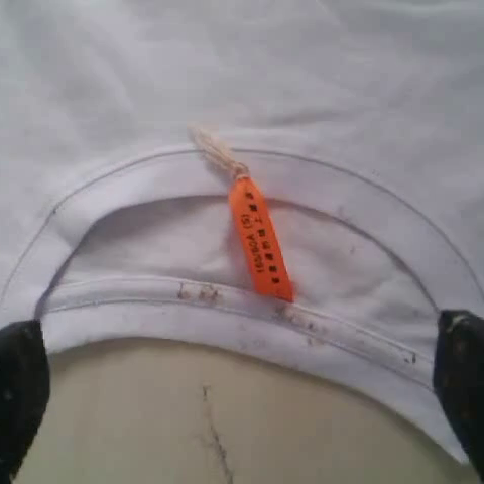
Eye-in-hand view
[request] How far is the fingertip position from the ribbed collar near [215, 314]? Reply in plain English.
[reply] Distance from the fingertips to the ribbed collar near [215, 314]: 0.085 metres.
